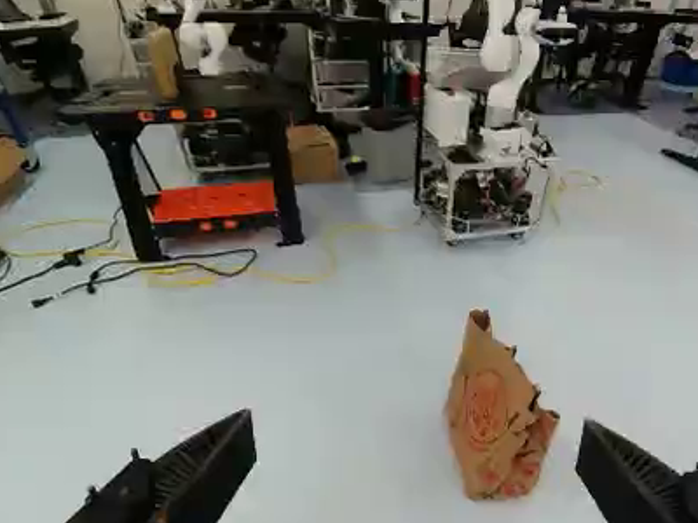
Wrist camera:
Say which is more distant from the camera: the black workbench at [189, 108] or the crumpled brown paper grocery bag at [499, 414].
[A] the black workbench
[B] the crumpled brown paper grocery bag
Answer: A
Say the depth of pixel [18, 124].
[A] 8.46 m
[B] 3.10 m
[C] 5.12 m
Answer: B
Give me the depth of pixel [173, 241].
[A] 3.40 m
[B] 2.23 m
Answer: B
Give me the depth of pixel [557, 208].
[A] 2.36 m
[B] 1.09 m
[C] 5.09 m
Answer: A
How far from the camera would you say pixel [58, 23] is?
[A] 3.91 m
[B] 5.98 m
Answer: A
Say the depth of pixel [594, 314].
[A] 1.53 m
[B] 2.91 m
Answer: A
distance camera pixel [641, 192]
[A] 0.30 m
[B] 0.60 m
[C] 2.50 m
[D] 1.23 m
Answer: C
